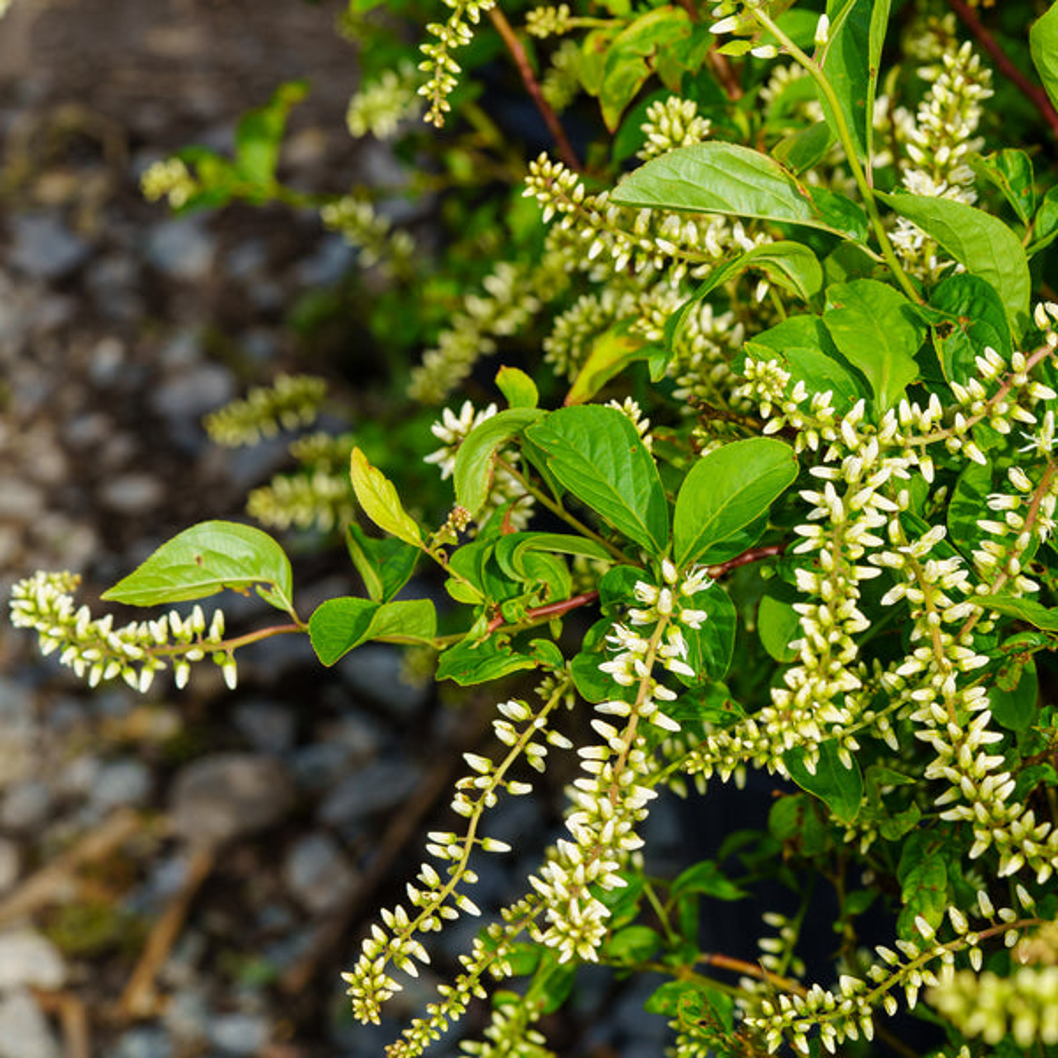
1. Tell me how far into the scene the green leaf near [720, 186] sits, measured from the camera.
40.4 cm
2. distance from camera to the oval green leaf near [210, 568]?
44.5 cm
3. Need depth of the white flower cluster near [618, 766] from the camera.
39.7 cm
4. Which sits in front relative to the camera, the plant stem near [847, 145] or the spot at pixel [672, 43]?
the plant stem near [847, 145]
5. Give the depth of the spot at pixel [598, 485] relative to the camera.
41.0 cm
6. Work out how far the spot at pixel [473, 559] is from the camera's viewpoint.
43.6 cm
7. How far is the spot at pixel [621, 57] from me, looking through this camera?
50.1 cm
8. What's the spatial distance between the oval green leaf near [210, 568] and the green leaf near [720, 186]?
15.9 cm
